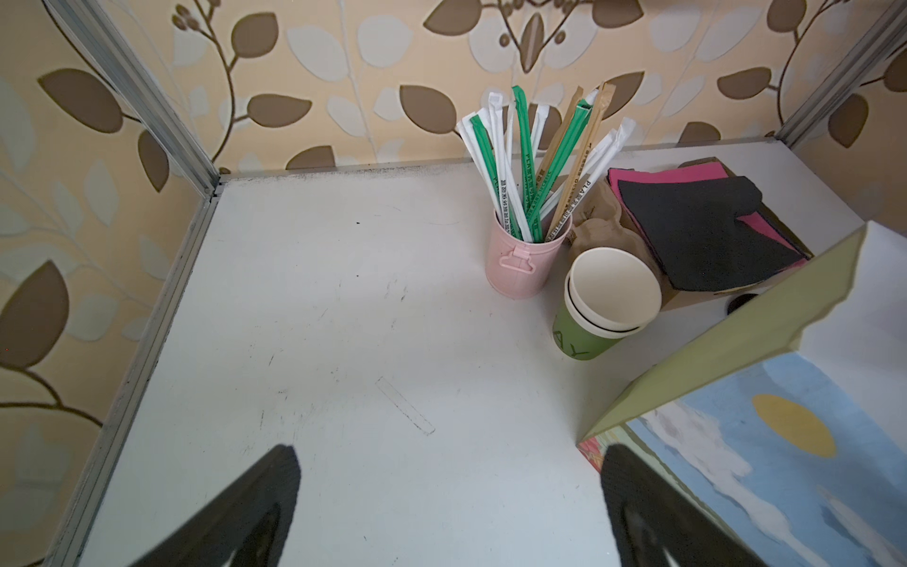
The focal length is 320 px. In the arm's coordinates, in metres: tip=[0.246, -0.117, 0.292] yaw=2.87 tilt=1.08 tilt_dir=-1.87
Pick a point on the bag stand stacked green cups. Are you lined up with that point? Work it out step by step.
Bag stand stacked green cups: at (604, 304)
Where the gripper would land, going straight down: (439, 507)
Offset right in the picture ≈ 0.162 m
Offset up in the picture ≈ 0.152 m
Picture right, in the arm's axes = (cos(yaw), sin(yaw)) = (cos(2.87), sin(2.87)) = (-0.963, 0.268)
Picture up, in the arm's axes = (-sin(yaw), cos(yaw)) = (-0.268, -0.963)
Move = offset right × picture right + offset up × picture up = 0.162 × (-0.963, 0.268) + 0.152 × (-0.268, -0.963) = (-0.197, -0.103) m
New position = tip + move = (0.246, -0.117) + (-0.197, -0.103) = (0.049, -0.220) m
Distance to move = √((-0.197)² + (-0.103)²) = 0.222 m
Lined up (within 0.02 m)? 0.222 ≥ 0.02, so no
